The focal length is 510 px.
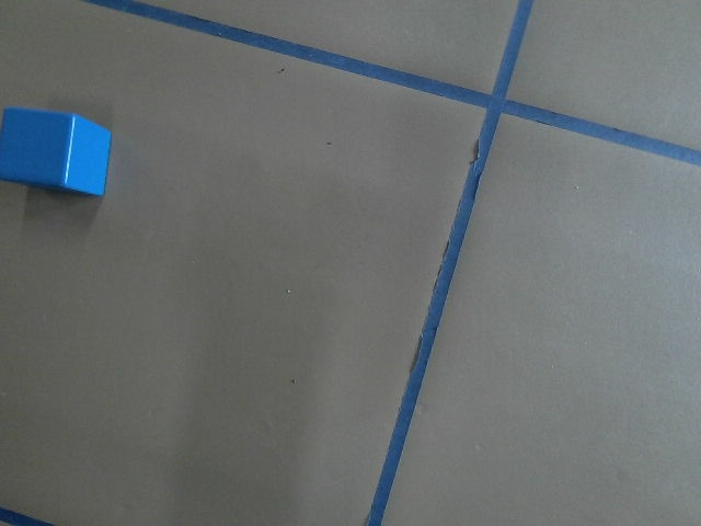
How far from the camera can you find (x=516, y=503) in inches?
14.40

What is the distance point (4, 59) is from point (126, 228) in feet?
0.54

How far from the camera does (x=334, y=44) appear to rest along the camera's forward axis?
375mm

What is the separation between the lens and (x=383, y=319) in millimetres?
371

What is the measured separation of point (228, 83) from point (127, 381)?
23.6 cm

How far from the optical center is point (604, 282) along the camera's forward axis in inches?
14.33

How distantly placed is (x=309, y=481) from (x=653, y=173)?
0.34 m

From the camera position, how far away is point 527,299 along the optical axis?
36.7cm

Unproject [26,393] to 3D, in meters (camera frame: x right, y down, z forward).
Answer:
(-0.247, 0.101, 0.384)

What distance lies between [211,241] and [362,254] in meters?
0.11

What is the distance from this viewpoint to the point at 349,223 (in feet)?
1.22

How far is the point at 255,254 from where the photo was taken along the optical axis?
1.235 feet

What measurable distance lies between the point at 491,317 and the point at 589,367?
0.08m

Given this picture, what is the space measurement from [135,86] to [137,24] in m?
0.05

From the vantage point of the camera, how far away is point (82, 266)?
0.38 m

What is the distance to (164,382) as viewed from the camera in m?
0.38

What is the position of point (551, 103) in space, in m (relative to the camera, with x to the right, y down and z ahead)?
(0.145, -0.114, 0.367)

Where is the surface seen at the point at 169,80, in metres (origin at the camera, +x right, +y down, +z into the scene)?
(-0.137, -0.136, 0.381)
